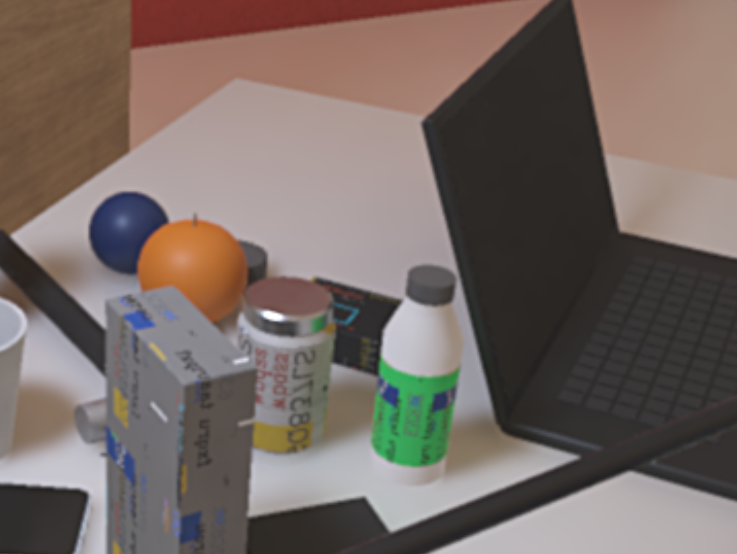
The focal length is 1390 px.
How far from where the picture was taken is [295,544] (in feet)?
2.608

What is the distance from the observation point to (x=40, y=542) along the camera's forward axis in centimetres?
79.2

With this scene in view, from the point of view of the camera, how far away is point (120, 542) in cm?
77.1

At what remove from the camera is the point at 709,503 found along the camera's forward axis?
912 mm

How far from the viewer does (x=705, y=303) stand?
1.138m

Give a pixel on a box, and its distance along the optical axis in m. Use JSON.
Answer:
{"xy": [176, 454], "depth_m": 0.677}
